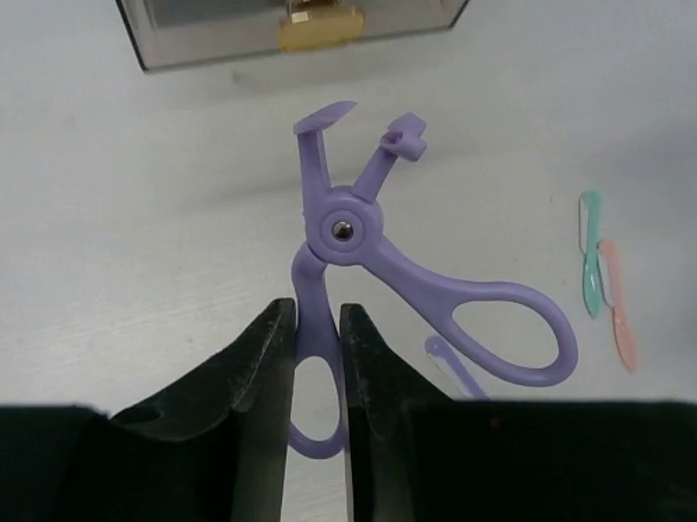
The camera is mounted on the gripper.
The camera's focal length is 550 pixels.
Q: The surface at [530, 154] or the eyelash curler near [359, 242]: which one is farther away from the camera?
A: The surface at [530, 154] is further away.
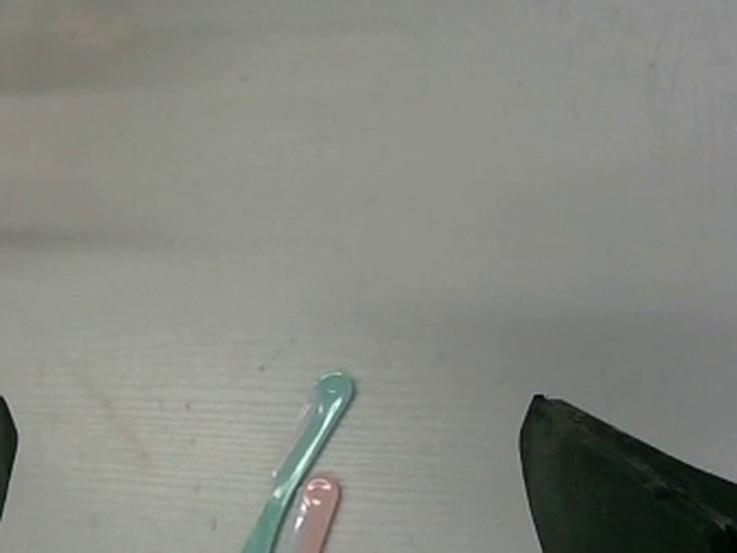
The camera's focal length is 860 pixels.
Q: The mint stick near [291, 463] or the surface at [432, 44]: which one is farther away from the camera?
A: The surface at [432, 44] is further away.
